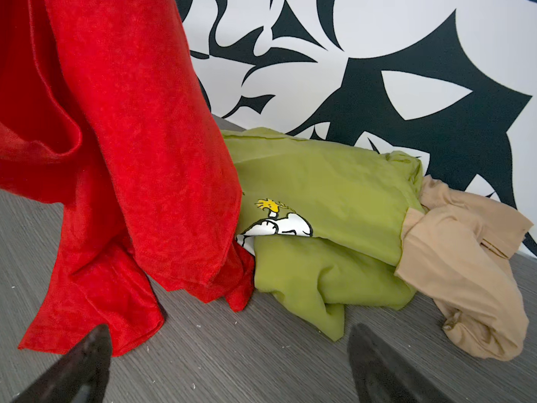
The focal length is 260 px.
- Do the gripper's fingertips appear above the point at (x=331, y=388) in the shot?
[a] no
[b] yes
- b
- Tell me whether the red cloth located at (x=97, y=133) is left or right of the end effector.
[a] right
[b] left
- b
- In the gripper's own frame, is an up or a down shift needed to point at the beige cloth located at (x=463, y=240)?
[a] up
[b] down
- b
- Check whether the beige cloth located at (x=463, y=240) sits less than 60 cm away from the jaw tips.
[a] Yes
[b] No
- a
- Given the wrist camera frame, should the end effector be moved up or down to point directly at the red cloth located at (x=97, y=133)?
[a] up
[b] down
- a
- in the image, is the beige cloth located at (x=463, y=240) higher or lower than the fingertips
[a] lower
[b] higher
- b
